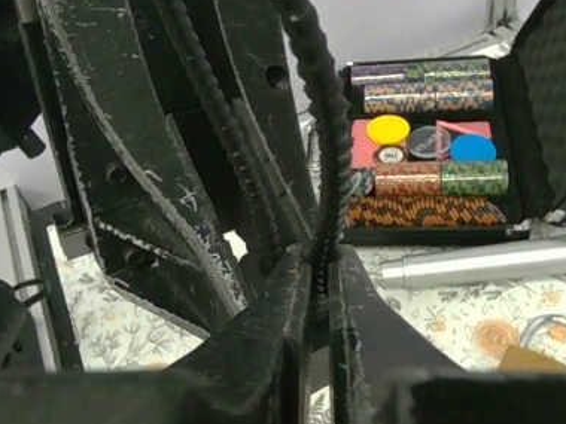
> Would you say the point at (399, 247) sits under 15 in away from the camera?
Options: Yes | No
No
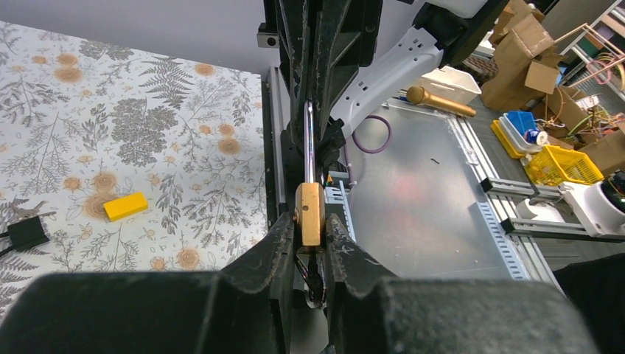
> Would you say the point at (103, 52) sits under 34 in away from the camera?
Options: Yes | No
Yes
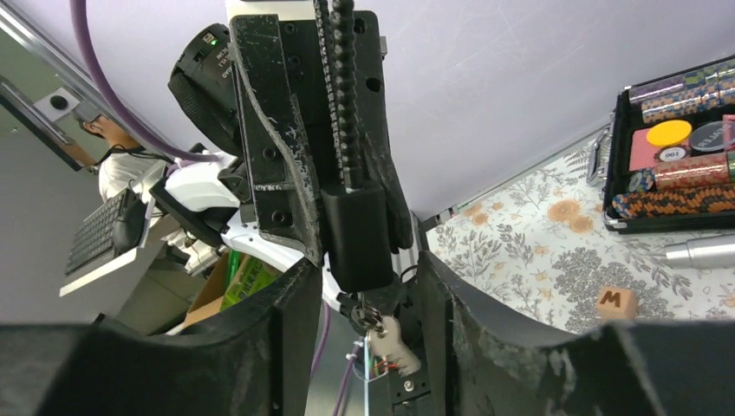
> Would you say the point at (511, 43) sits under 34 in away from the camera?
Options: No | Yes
Yes
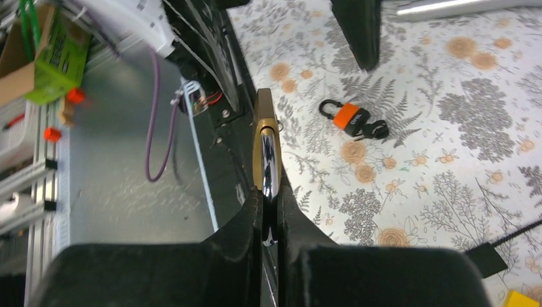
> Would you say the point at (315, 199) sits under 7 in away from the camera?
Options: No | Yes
No
